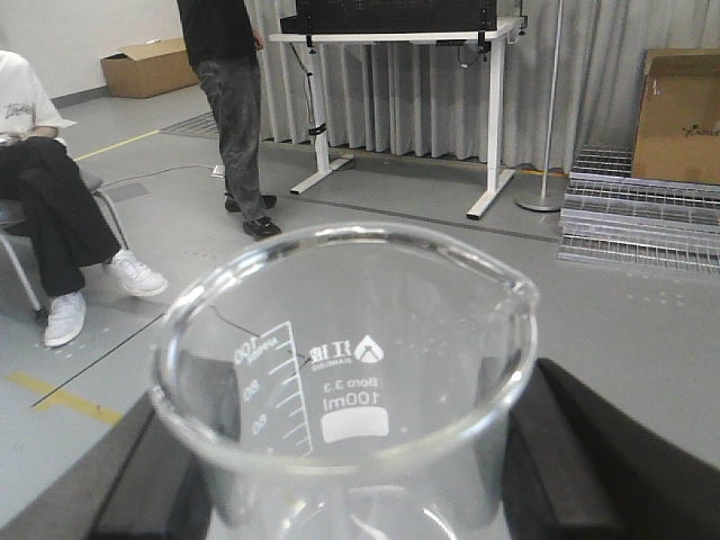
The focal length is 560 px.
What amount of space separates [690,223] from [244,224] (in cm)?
189.7

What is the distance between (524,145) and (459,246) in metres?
3.234

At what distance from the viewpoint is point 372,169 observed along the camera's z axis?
338.7cm

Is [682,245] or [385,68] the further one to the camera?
[385,68]

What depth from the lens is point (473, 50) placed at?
294.1 centimetres

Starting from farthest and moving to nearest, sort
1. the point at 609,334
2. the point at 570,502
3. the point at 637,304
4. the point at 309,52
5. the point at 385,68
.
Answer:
1. the point at 385,68
2. the point at 309,52
3. the point at 637,304
4. the point at 609,334
5. the point at 570,502

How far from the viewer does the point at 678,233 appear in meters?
2.207

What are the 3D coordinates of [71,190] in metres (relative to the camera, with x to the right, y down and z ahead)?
(-0.979, -0.208, 1.921)

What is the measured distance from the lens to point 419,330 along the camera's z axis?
12.5cm

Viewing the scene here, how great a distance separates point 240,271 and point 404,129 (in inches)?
133.72

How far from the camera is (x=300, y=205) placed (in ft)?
9.758

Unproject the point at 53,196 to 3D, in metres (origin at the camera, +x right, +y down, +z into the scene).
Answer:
(-1.018, -0.184, 1.881)

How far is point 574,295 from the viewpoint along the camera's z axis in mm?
2035

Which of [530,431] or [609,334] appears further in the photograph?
[609,334]

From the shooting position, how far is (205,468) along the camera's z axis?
3.72 inches

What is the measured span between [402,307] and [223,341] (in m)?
0.040

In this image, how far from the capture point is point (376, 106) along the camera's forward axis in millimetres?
3441

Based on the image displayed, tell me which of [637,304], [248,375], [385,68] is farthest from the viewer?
[385,68]

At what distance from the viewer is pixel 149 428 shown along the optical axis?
0.094m

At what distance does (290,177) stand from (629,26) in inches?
76.94

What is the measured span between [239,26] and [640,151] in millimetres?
1790

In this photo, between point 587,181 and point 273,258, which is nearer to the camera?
point 273,258

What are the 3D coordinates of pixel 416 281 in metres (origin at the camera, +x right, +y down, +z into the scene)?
(0.013, 0.007, 0.125)
